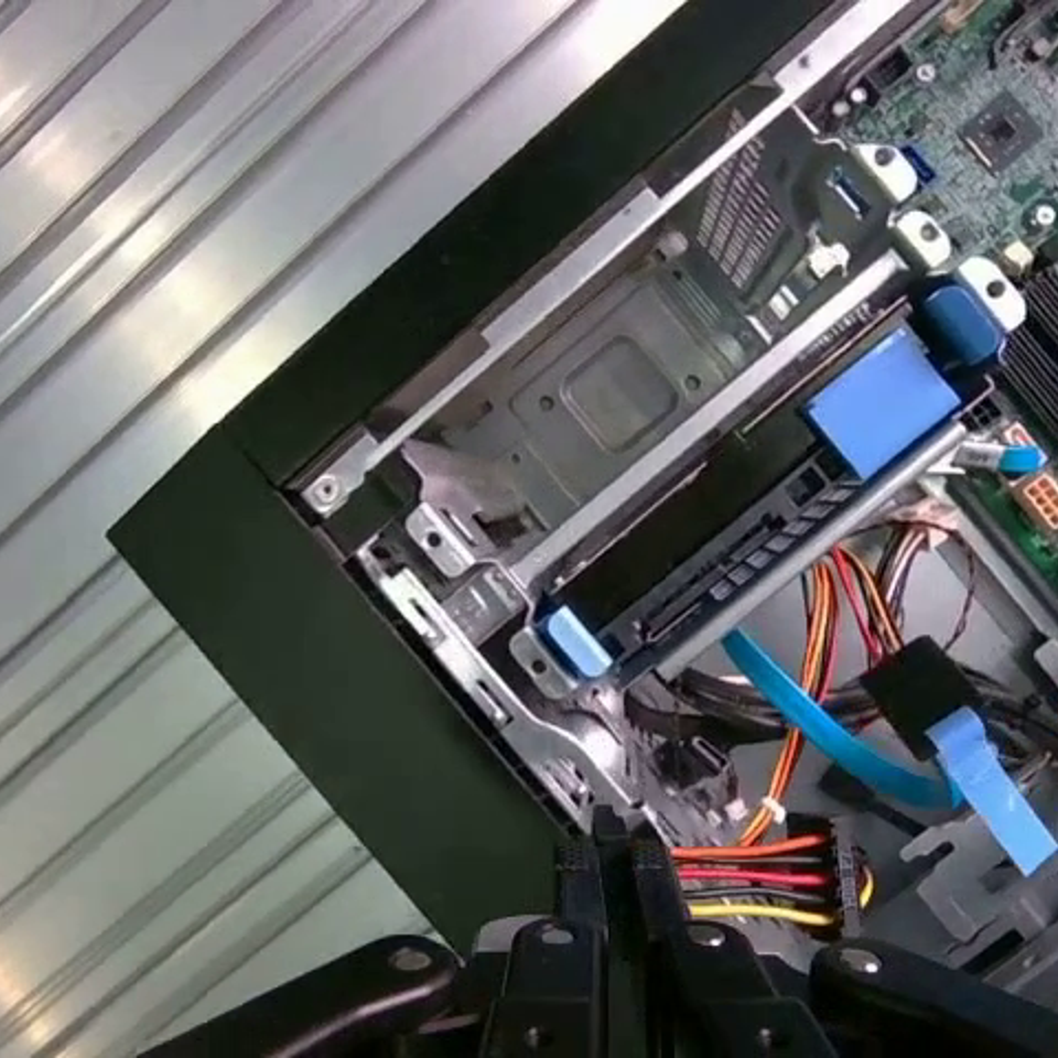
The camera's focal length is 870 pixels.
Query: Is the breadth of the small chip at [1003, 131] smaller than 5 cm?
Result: Yes
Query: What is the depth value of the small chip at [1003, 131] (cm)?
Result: 30.5 cm
